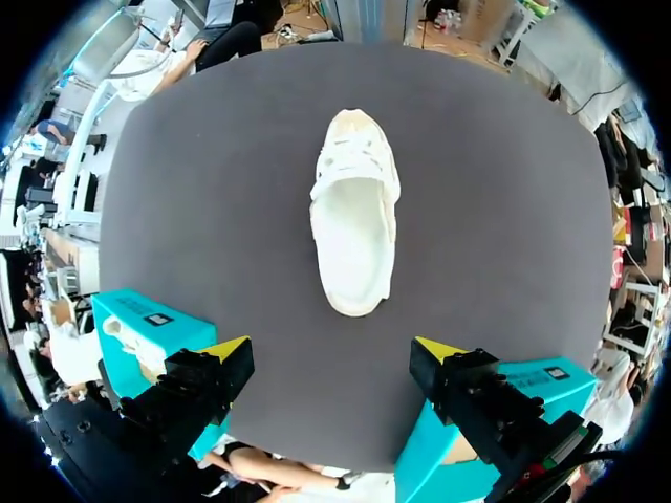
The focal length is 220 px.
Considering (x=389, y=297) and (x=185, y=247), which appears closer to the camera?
(x=389, y=297)

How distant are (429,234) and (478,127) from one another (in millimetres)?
238

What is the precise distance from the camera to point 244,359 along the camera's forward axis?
0.304ft

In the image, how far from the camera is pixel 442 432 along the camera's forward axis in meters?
0.203

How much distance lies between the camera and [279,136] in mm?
344

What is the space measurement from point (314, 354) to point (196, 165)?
439 mm

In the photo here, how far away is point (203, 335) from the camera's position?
0.336 m

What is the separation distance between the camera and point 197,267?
0.376 m

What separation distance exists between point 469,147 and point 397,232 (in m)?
0.207

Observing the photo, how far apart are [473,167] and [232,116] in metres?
0.470

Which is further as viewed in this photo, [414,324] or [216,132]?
[216,132]

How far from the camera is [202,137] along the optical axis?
37.1 cm

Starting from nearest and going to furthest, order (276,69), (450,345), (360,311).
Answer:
(360,311)
(450,345)
(276,69)

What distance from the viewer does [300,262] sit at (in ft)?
1.126

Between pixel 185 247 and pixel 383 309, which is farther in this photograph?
pixel 185 247

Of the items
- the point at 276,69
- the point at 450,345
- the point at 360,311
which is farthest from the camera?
the point at 276,69

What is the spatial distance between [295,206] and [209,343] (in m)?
0.298

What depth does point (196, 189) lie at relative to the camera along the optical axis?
1.226ft

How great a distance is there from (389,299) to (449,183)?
206mm

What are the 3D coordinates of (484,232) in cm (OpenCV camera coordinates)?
(24.6, -4.0, 29.7)

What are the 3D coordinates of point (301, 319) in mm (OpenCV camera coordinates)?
(-51, 100, 345)

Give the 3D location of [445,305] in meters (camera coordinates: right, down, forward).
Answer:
(0.175, 0.076, 0.310)

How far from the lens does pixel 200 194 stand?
14.65 inches
